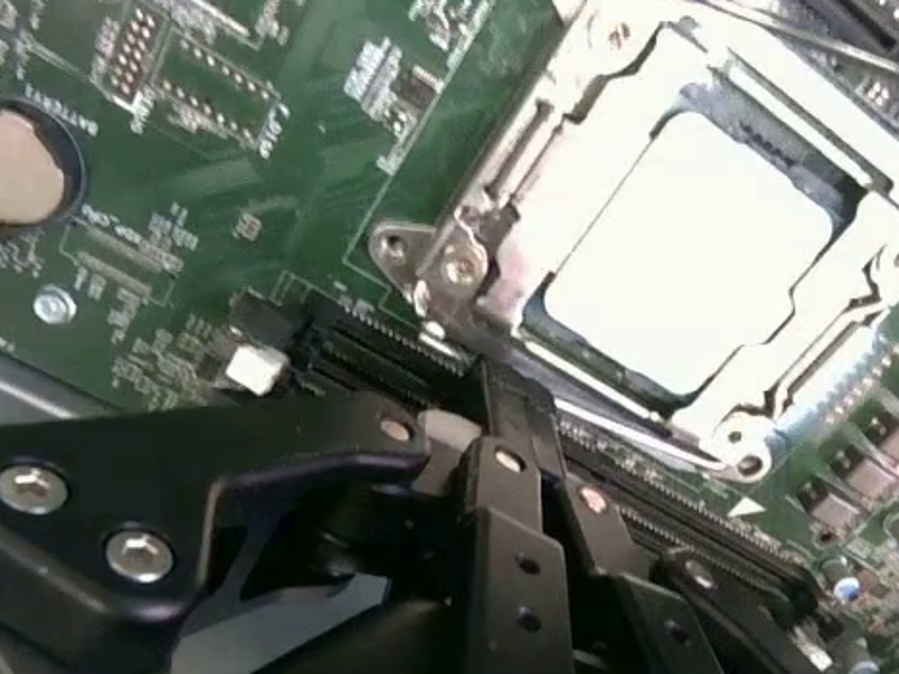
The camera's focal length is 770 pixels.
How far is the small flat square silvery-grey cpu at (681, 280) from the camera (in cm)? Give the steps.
Real size: about 4.4 cm
Edge pixels: (621, 363), (768, 162)
Size in the image = sqrt((768 - 621)^2 + (363 - 162)^2) = 249 px
Depth = focal length * real size / size in the image = 770 * 4.4 / 249 = 13.6 cm
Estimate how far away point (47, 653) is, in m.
0.070
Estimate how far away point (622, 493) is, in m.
0.178
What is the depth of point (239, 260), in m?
0.150
